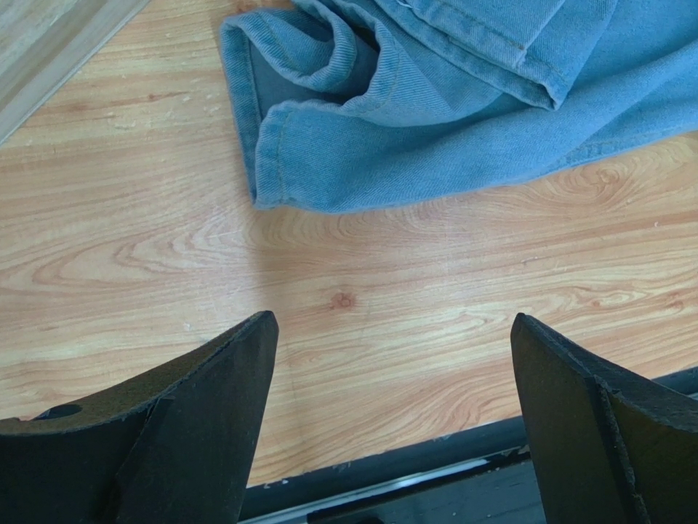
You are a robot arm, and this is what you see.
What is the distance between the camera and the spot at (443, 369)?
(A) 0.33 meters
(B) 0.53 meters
(A)

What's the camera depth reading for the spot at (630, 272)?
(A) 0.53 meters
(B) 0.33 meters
(B)

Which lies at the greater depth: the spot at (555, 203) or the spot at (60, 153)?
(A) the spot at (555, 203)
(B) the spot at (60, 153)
(A)

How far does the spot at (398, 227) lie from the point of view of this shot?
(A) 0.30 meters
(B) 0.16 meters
(A)

